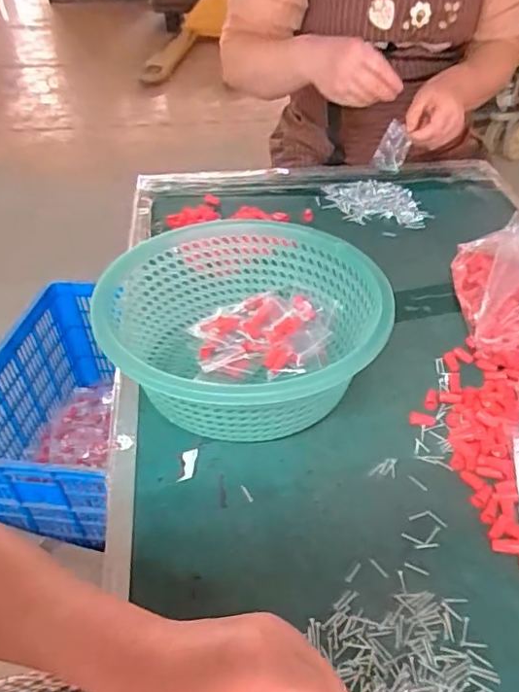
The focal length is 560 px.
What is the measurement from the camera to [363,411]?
0.572m

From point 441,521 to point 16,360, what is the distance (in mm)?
1221

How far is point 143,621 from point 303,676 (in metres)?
0.098

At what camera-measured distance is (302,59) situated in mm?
893

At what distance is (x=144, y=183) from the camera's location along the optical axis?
3.172ft

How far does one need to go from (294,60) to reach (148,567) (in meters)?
0.779

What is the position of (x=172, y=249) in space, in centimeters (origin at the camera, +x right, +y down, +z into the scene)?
(-9.2, -9.7, 63.3)

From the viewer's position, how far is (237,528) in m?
0.454

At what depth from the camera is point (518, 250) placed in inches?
26.20

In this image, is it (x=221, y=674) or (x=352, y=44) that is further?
(x=352, y=44)

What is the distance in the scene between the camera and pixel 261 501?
0.476 meters

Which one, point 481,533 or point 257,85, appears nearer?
point 481,533

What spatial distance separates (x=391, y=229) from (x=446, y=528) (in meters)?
0.529

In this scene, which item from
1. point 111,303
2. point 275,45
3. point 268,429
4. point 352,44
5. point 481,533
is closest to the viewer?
point 481,533

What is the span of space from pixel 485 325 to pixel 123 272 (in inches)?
15.45

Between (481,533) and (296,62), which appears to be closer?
(481,533)

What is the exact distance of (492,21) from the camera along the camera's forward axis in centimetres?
104.4

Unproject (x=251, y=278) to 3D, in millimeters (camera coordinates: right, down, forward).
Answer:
(-8, -72, 678)

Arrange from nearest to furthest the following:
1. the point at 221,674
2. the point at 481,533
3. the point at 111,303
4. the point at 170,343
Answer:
the point at 221,674 → the point at 481,533 → the point at 111,303 → the point at 170,343

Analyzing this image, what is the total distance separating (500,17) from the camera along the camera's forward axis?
1.037 metres

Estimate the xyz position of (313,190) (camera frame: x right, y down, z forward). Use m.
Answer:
(0.091, -0.244, 0.957)

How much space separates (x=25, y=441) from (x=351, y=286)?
116.1cm

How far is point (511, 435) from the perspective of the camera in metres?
0.498
